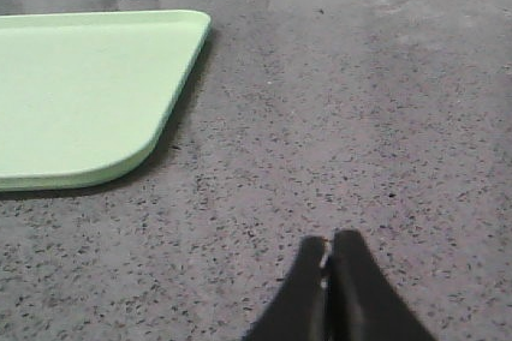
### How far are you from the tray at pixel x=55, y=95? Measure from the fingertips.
Around 33.0 centimetres

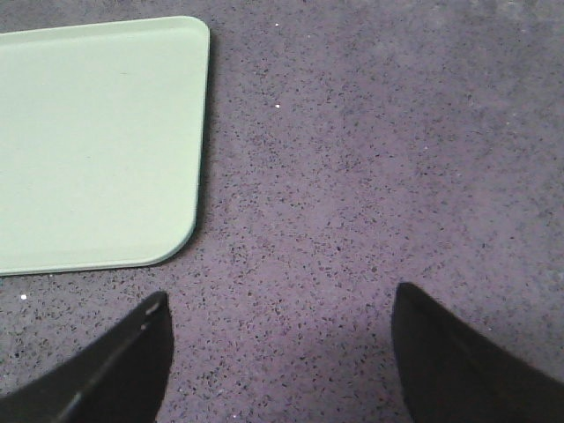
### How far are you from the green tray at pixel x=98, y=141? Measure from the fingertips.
Around 30.6 centimetres

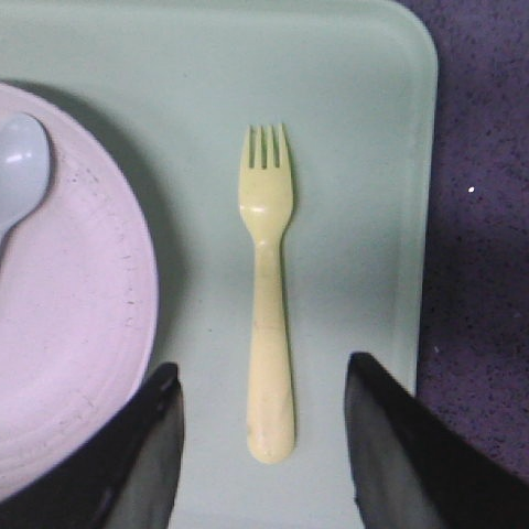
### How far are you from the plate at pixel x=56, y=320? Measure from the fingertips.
Around 17.6 centimetres

